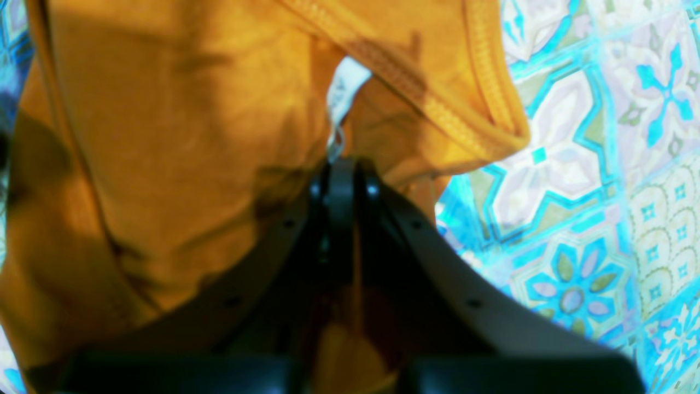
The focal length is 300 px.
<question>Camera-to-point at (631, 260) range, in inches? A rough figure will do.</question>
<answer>7 inches.</answer>
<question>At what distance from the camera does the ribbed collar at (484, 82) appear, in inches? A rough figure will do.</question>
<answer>5 inches.</answer>
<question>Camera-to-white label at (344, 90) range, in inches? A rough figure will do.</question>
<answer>5 inches.</answer>
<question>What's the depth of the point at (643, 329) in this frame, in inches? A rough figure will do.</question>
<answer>7 inches.</answer>
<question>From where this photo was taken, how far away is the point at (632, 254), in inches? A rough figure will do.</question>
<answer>7 inches.</answer>
